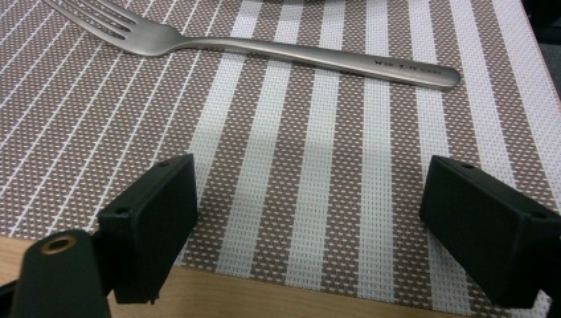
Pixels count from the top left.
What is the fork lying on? The fork is lying on a striped placemat.
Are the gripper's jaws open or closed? Open
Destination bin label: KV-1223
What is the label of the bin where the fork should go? The fork should go in the bin labelled KV-1223.
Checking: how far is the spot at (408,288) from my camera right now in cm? 9.0 cm
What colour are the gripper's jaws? Black
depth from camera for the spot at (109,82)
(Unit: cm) 13.0 cm
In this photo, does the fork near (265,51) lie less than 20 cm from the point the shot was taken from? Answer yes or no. Yes
